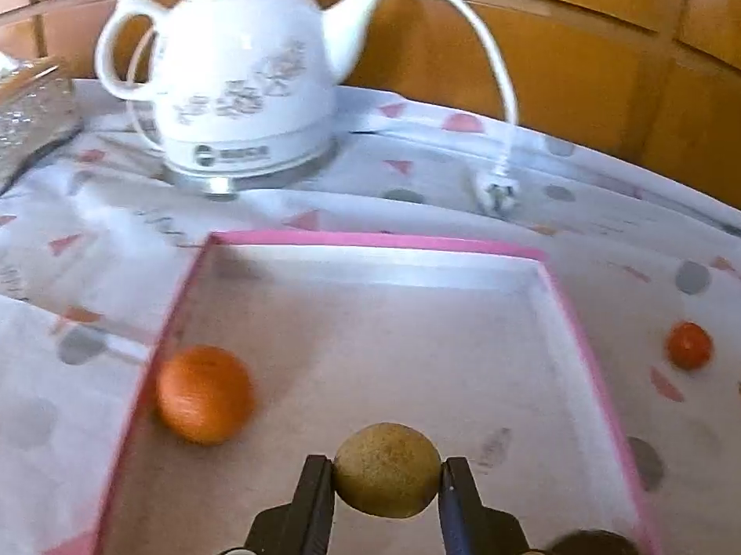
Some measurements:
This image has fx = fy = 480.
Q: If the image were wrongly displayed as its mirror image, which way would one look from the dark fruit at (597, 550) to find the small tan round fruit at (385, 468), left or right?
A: Right
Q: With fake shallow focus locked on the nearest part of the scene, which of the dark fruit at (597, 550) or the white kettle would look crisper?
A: The dark fruit
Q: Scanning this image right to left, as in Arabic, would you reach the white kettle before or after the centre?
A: After
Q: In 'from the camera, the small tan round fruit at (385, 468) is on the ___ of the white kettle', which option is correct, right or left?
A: Right
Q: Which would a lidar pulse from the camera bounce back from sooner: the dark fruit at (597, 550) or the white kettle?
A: The dark fruit
